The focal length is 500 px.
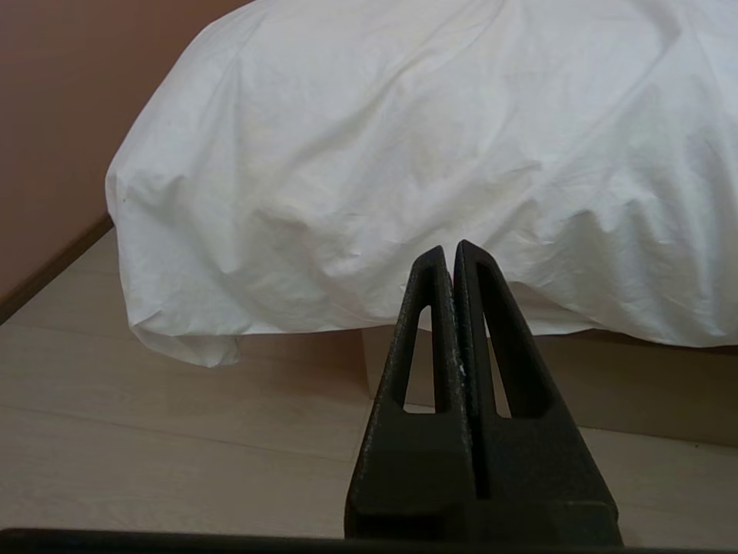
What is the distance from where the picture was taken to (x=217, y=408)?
3.128ft

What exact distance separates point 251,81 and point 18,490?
2.585 ft

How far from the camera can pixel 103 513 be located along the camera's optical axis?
0.82 meters

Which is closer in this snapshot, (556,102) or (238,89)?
(556,102)

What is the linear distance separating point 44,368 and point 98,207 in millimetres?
533

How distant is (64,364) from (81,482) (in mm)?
306

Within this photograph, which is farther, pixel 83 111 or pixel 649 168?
pixel 83 111

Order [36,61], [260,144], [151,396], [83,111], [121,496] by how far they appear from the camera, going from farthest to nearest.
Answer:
[83,111] → [36,61] → [151,396] → [121,496] → [260,144]

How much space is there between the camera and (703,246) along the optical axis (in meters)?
0.45

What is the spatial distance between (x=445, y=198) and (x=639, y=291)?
0.736ft

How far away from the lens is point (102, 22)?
4.584ft

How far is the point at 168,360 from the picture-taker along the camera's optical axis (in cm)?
105.7

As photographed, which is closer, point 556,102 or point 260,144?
point 556,102

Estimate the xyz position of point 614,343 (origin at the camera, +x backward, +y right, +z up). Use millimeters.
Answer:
(-702, 356, -96)

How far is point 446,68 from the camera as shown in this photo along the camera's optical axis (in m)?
0.52

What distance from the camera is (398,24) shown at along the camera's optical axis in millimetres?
580

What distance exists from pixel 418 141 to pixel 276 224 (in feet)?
0.57

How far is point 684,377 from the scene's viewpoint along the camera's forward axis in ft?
2.35

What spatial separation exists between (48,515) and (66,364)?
344 millimetres

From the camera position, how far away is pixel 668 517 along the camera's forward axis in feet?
2.38

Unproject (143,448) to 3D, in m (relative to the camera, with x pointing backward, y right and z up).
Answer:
(-0.906, -0.392, -0.299)

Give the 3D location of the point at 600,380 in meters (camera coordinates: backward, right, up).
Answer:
(-0.766, 0.364, -0.163)

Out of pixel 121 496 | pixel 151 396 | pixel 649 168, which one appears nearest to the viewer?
pixel 649 168
